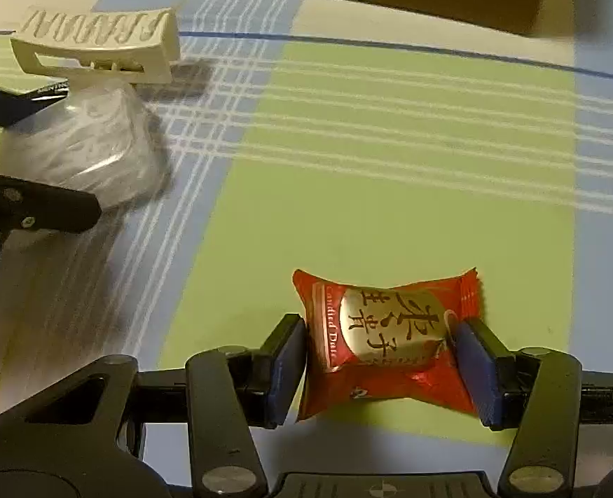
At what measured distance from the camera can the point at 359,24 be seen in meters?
0.250

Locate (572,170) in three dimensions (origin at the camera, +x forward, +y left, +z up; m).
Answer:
(0.197, -0.110, 0.032)

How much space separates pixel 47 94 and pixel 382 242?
0.197 meters

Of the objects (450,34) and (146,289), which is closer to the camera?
(146,289)

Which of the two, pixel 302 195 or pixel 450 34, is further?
pixel 450 34

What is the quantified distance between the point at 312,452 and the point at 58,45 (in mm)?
209

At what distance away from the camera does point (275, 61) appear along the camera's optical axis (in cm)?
24.9

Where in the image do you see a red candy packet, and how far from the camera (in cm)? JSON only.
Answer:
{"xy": [384, 335], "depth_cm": 13.7}

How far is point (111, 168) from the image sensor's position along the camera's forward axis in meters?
0.210

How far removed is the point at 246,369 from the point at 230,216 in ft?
0.394

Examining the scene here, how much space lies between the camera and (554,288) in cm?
17.9

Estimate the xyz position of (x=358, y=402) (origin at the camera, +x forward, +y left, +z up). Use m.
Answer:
(0.175, -0.017, -0.053)

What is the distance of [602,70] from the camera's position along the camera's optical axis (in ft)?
0.704

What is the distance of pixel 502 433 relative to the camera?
162mm

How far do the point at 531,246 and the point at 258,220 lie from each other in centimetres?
10.9

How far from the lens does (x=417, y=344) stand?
0.449 ft

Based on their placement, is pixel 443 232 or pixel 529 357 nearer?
pixel 529 357

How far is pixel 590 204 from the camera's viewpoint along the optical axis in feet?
0.622
